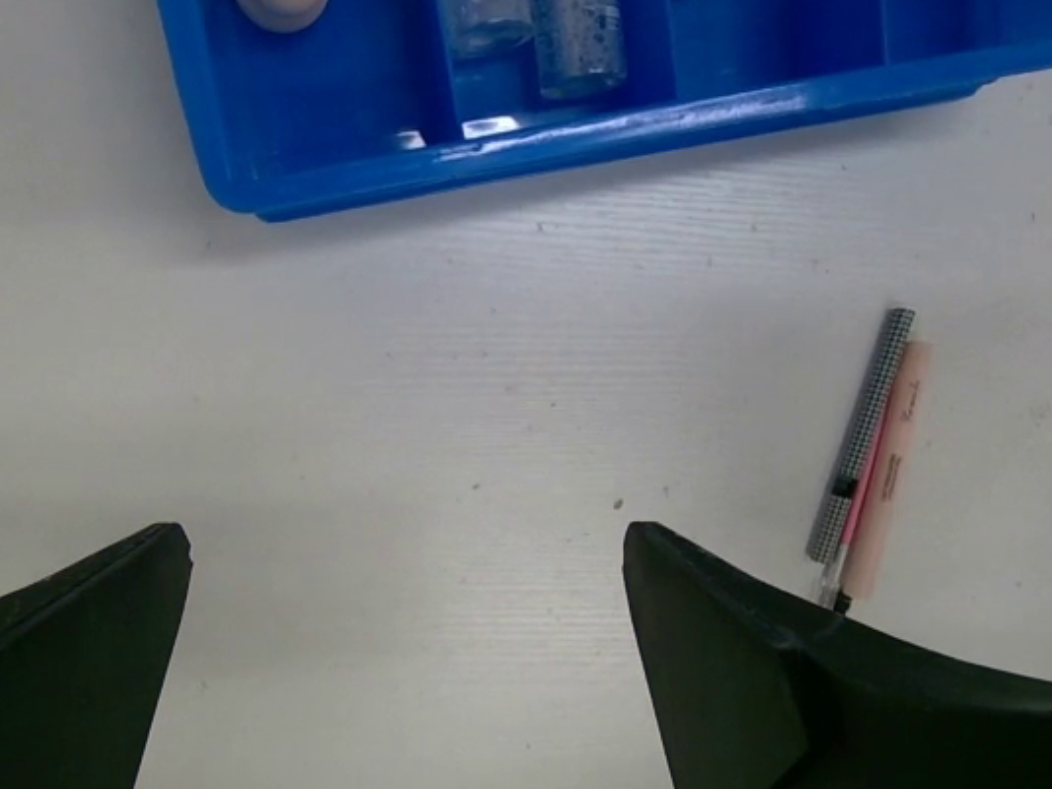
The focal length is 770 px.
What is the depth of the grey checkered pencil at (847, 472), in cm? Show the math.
Actual size ~ 12.9 cm
Endpoints: (817, 561), (903, 310)
Apparent size = sqrt((903 - 817)**2 + (561 - 310)**2) = 265 px
Depth = focal length * actual size / apparent size = 770 * 12.9 / 265 = 37.5 cm
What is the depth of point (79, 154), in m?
0.328
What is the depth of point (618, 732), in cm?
40.0
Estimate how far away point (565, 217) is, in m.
0.348
